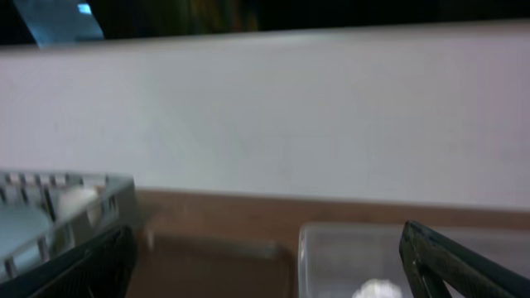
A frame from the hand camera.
The gripper is lined up with the brown tray @ 190,267 once it moves 4.4 inches left and 10.6 inches down.
Measured along the approach axis, the fingertips are short of the brown tray @ 190,267 by 9.0 inches.
